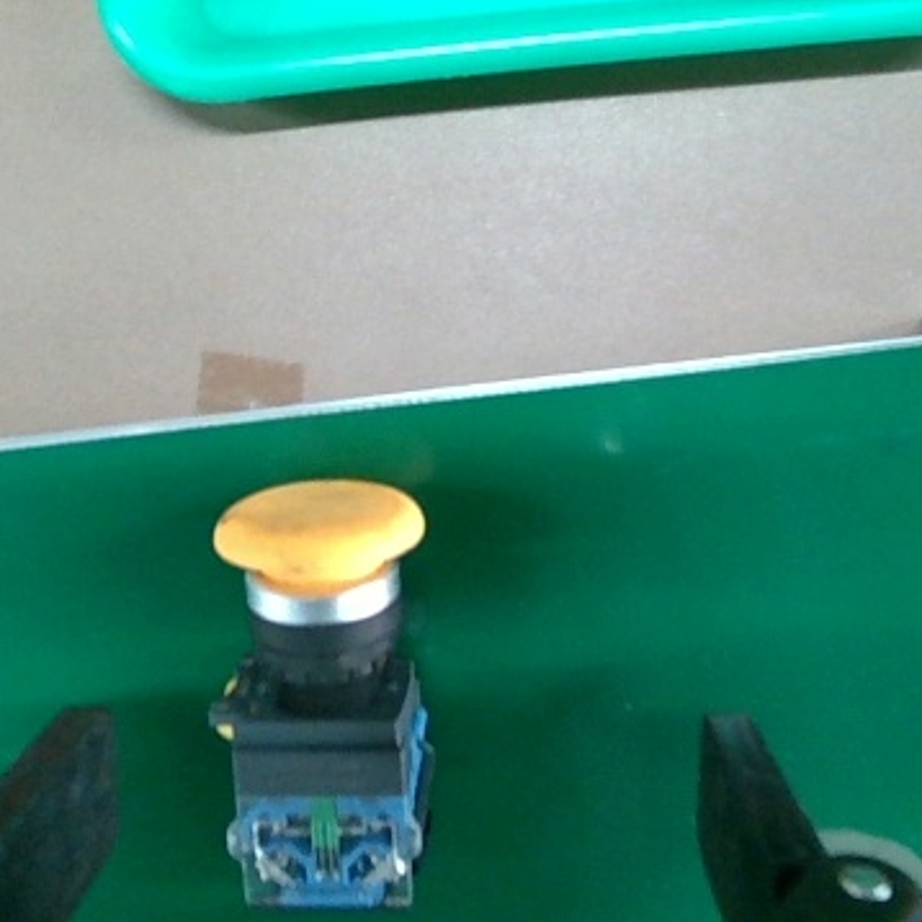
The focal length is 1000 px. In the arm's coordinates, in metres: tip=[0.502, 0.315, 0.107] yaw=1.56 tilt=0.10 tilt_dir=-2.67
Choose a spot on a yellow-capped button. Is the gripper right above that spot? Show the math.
Yellow-capped button: at (312, 539)
Going straight down, the gripper lands at: (439, 657)
Error right in the image ≈ -0.020 m
Error up in the image ≈ 0.031 m
Image right, in the arm's axes = (cos(yaw), sin(yaw)) = (cos(1.56), sin(1.56)) = (0.011, 1.000)
Image up, in the arm's axes = (-sin(yaw), cos(yaw)) = (-1.000, 0.011)
Move = error right × image right + error up × image up = -0.020 × (0.011, 1.000) + 0.031 × (-1.000, 0.011) = (-0.031, -0.020) m
Goal = tip + move = (0.502, 0.315) + (-0.031, -0.020) = (0.471, 0.295) m
Distance to move = √((-0.031)² + (-0.020)²) = 0.037 m
Lined up (within 0.02 m)? 0.037 ≥ 0.02, so no
